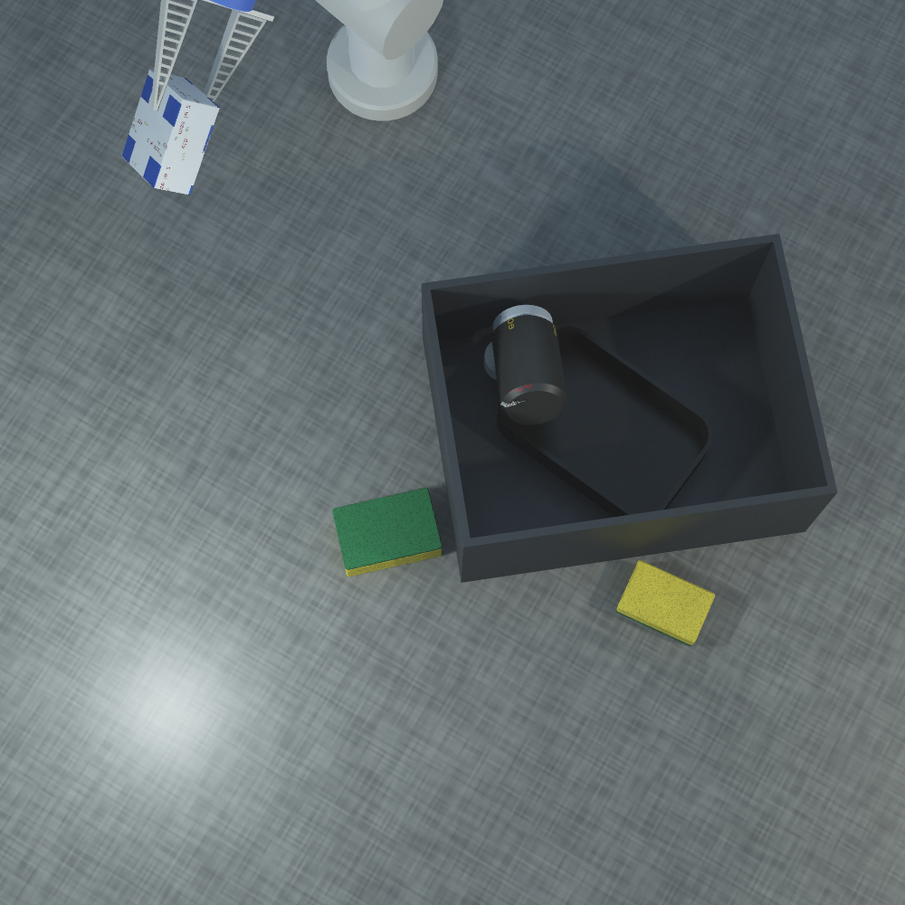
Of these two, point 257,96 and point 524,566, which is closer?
point 524,566

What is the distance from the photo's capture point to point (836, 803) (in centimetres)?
191.5

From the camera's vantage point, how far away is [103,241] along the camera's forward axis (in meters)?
2.100

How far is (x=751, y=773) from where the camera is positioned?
1.923 m

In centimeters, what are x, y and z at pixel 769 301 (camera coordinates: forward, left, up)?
(197.8, -36.0, 17.1)

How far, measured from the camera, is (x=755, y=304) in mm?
2048

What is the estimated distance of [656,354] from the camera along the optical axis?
6.762ft

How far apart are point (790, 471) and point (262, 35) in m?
0.849

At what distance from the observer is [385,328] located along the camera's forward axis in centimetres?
207.1

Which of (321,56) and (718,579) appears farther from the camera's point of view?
(321,56)

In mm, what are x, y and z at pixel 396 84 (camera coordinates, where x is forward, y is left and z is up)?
(2125, 68, 449)

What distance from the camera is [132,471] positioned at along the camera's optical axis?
6.618ft

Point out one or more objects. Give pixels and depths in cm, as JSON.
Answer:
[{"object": "box", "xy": [170, 135], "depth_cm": 176.9}]

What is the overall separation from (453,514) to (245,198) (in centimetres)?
49.5

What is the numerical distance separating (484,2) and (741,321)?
0.527 m

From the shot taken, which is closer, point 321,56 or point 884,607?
point 884,607

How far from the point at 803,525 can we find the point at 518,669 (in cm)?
36.1

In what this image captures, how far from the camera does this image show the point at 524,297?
196.8cm
